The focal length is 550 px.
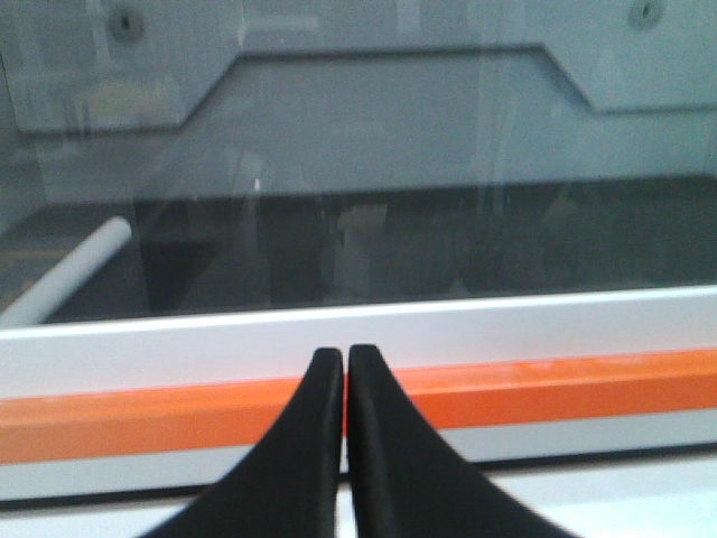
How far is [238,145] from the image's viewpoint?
951 millimetres

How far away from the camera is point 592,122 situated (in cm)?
98.8

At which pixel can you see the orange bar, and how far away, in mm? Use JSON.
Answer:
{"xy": [560, 387], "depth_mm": 285}

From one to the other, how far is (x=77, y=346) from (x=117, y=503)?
0.317ft

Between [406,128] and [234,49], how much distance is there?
0.314 metres

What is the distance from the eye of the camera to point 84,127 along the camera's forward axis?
0.905 metres

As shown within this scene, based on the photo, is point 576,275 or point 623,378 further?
point 576,275

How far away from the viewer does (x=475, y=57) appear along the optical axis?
92.9 centimetres

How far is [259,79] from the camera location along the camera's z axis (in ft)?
2.994

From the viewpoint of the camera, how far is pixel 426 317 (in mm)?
288

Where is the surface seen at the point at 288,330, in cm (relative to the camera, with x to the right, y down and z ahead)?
(-2.8, 4.2, 28.3)

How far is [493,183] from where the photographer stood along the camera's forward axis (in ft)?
3.319

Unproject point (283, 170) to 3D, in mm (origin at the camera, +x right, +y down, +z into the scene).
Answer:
(-103, -136, 975)

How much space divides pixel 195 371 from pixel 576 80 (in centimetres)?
88.3

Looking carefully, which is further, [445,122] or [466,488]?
[445,122]

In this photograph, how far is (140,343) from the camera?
27.8 centimetres

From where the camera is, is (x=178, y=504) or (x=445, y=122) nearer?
(x=178, y=504)

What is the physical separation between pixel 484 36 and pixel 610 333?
726 mm
